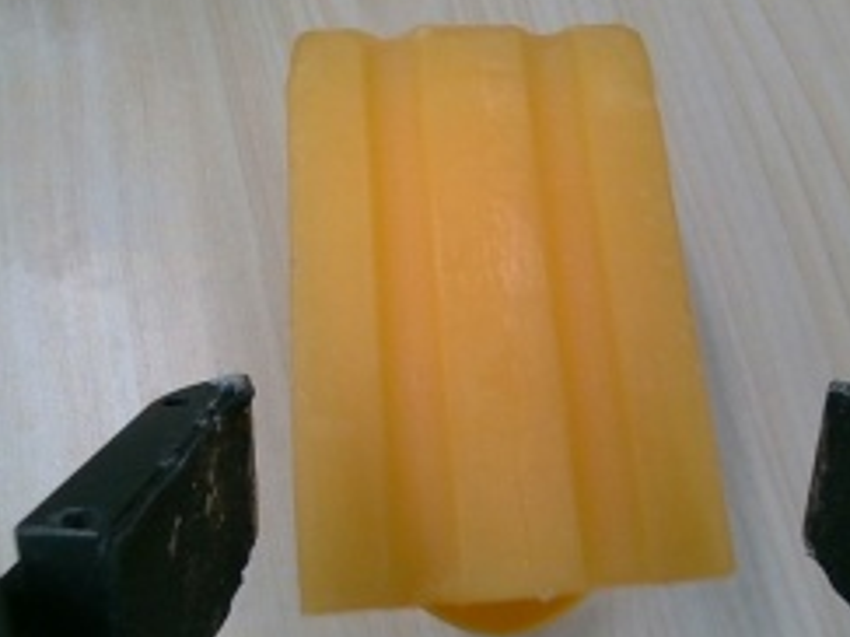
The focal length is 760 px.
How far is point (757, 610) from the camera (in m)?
0.207
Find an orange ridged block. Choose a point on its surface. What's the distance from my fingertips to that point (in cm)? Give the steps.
Where the fingertips would meet: pixel (517, 407), depth: about 11.2 cm
Orange ridged block: pixel (505, 474), depth: about 12.4 cm
Ahead = object depth - fingertip depth = 12.4 - 11.2 = 1.2 cm
Right of the fingertips: about -0.1 cm
Down from the fingertips: about 1.2 cm
Distance = sqrt(ahead^2 + right^2 + down^2) = sqrt(1.2^2 + (-0.1)^2 + 1.2^2) = 1.7 cm
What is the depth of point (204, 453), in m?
0.080
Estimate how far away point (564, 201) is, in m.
0.139
